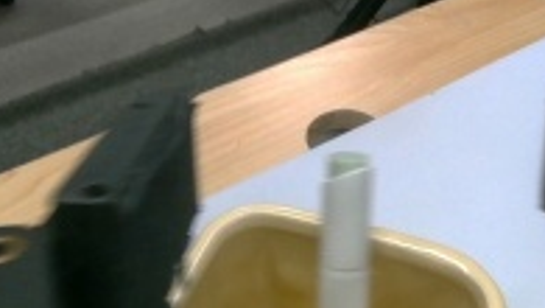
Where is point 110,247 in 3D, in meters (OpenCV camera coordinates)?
(-0.019, 0.011, 0.074)

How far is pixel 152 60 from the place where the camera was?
56.29 inches

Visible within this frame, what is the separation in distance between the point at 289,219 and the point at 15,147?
1.200 meters

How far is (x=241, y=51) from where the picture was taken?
144.4 centimetres

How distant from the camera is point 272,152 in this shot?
0.368 m

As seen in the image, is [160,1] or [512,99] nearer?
[512,99]

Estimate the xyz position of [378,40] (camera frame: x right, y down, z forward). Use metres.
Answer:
(0.080, -0.085, 0.444)

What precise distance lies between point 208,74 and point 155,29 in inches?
9.10

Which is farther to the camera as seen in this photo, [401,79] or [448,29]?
[448,29]

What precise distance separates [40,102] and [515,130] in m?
1.188

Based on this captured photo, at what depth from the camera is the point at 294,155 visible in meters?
0.365

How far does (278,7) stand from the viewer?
157.0cm

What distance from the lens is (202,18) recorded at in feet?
5.075

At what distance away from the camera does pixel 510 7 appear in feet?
1.540

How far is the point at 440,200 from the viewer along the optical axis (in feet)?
1.027

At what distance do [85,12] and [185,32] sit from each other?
0.940 feet

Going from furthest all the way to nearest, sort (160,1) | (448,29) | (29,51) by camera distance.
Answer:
(160,1) > (29,51) > (448,29)

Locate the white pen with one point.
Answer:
(345, 292)
